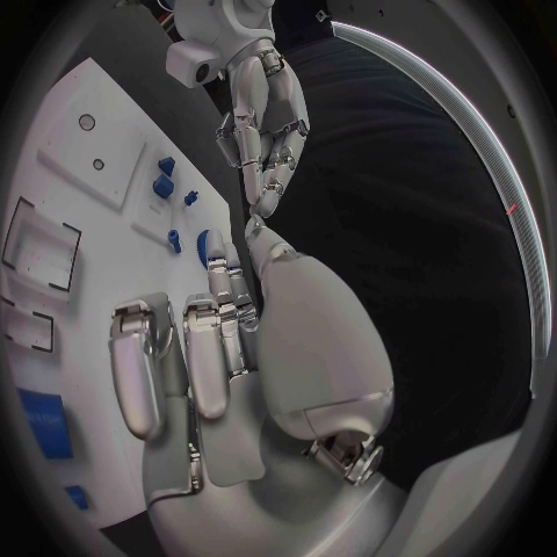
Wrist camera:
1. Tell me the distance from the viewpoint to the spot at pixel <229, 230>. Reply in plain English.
The camera sees the spot at pixel <229, 230> at a depth of 33.7 cm.
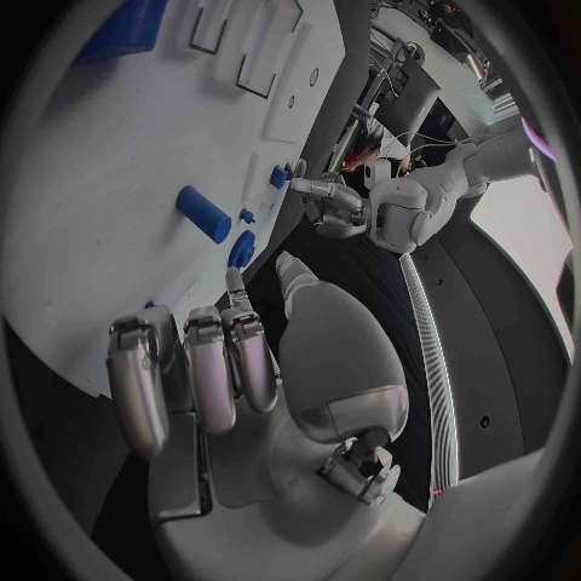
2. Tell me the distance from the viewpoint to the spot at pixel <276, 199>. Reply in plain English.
The camera sees the spot at pixel <276, 199> at a depth of 29.4 cm.
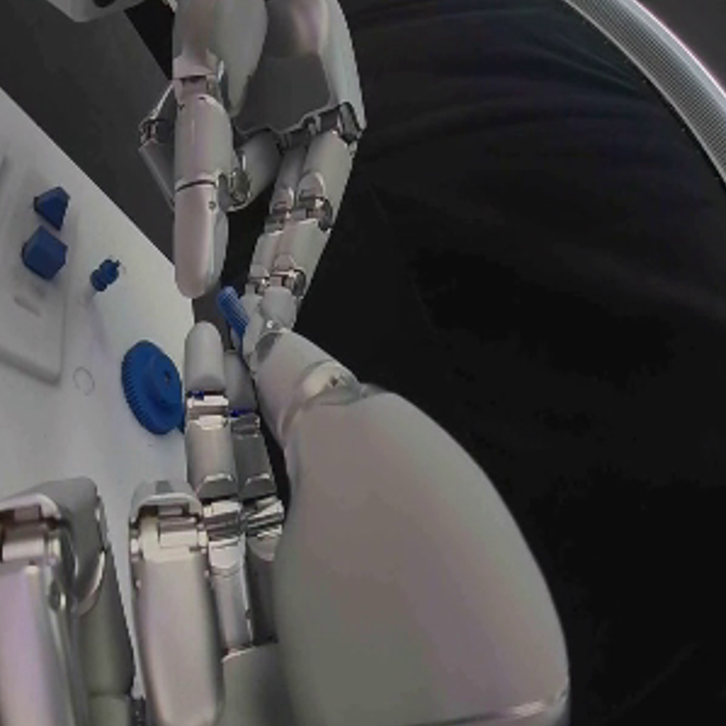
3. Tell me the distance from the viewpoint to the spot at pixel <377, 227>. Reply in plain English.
The camera sees the spot at pixel <377, 227> at a depth of 73.7 cm.
